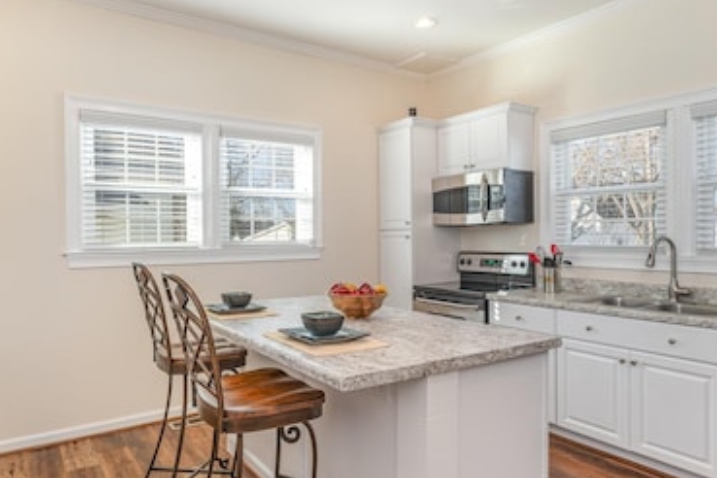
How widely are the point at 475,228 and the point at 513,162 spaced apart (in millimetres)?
798

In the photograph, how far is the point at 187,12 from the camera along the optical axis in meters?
3.60

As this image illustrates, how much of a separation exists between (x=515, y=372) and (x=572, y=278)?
2.23 m

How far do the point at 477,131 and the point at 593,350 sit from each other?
194cm

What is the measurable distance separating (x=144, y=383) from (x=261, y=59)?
2584 mm

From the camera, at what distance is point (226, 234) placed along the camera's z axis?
388cm

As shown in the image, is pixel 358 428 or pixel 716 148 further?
pixel 716 148

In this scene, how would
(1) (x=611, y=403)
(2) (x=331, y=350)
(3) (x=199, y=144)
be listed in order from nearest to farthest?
(2) (x=331, y=350) < (1) (x=611, y=403) < (3) (x=199, y=144)

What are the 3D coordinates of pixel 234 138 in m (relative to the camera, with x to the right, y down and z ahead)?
(-0.97, -0.77, 3.94)

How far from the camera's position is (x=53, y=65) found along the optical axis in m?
3.17

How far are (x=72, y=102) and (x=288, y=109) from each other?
5.20 feet

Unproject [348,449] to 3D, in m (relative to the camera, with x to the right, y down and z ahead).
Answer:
(-0.04, 0.82, 2.00)

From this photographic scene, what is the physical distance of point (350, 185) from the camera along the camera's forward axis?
456 centimetres

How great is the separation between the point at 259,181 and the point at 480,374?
2745 millimetres

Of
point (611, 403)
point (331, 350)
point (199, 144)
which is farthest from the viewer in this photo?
point (199, 144)

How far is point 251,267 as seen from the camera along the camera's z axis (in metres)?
3.97

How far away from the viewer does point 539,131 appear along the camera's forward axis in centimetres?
410

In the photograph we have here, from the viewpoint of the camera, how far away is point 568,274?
3.89 metres

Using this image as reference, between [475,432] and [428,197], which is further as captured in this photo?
[428,197]

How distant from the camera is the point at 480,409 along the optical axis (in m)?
1.79

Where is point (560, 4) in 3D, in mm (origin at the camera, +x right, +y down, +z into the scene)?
(1373, -1603, 3582)

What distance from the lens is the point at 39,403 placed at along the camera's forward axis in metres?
3.10

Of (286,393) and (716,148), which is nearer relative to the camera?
(286,393)
